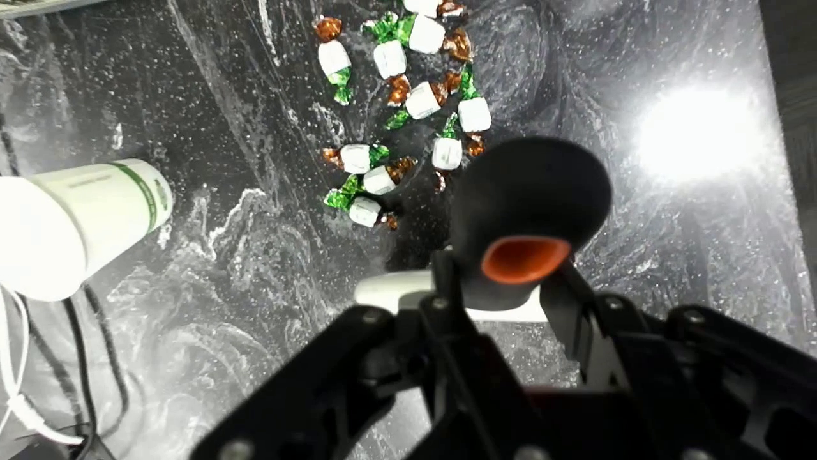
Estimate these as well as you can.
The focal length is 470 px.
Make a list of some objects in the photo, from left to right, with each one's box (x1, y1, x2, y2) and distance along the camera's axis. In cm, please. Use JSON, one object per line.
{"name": "white paper cup", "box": [0, 159, 173, 301], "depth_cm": 30.8}
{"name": "white cable", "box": [0, 285, 84, 445], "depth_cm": 52.5}
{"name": "wrapped candy", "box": [315, 16, 351, 105], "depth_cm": 33.1}
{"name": "white plastic object", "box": [318, 40, 351, 77], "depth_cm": 33.1}
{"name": "wrapped candy", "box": [322, 144, 390, 174], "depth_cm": 35.0}
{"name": "wrapped candy", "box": [324, 174, 397, 229], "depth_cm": 36.3}
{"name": "white plastic object", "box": [340, 144, 371, 174], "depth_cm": 35.0}
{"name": "white plastic object", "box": [349, 197, 381, 227], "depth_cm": 36.3}
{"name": "white plastic object", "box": [363, 165, 396, 195], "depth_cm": 34.8}
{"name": "wrapped candy", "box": [363, 157, 416, 195], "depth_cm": 34.8}
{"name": "wrapped candy", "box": [363, 12, 407, 79], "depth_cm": 32.3}
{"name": "white plastic object", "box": [373, 40, 407, 79], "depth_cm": 32.3}
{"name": "wrapped candy", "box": [396, 14, 471, 62], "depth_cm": 30.8}
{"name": "white plastic object", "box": [405, 82, 441, 119], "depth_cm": 32.3}
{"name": "white plastic object", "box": [408, 15, 446, 54], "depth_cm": 30.8}
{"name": "white plastic object", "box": [432, 137, 463, 171], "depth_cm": 33.7}
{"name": "white plastic object", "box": [458, 97, 491, 132], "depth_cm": 32.1}

